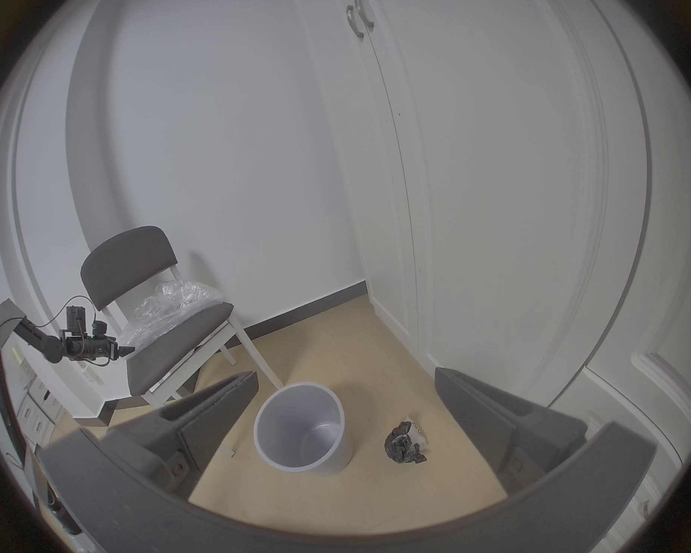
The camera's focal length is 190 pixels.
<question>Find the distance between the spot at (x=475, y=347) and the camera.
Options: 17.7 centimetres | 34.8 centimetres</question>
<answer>34.8 centimetres</answer>
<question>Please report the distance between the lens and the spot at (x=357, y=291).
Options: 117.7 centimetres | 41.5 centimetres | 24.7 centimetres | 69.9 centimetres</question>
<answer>117.7 centimetres</answer>
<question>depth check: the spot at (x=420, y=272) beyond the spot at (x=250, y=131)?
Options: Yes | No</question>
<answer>No</answer>
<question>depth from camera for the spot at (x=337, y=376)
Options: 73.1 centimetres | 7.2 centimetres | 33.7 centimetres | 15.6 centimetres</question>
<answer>73.1 centimetres</answer>
